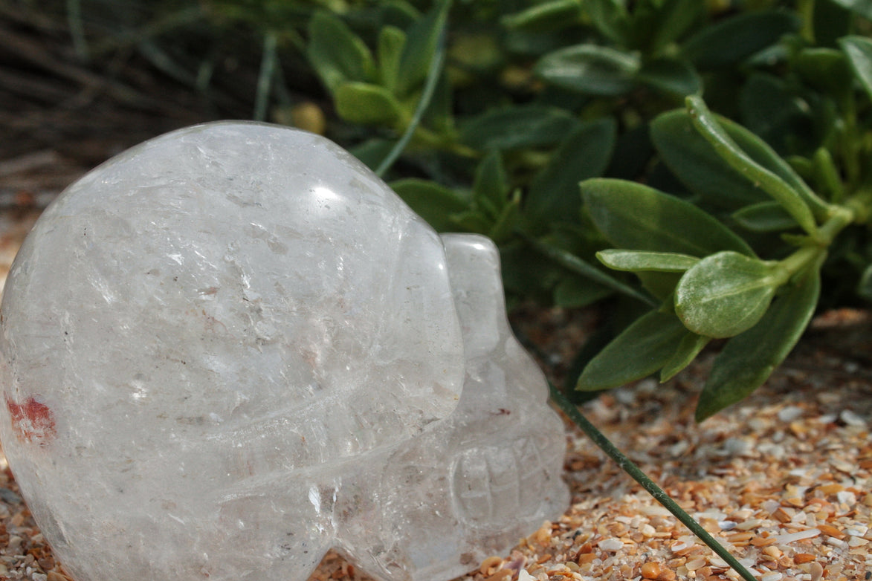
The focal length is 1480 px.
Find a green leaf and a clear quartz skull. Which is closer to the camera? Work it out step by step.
Green leaf: at (654, 219), depth ≈ 29.1 cm
Clear quartz skull: at (262, 376), depth ≈ 25.3 cm
Depths: 25.3 < 29.1
Answer: clear quartz skull
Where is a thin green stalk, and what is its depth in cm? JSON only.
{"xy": [685, 518], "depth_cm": 25.7}
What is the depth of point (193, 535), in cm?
25.9
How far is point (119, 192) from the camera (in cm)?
26.0
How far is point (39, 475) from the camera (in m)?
0.259
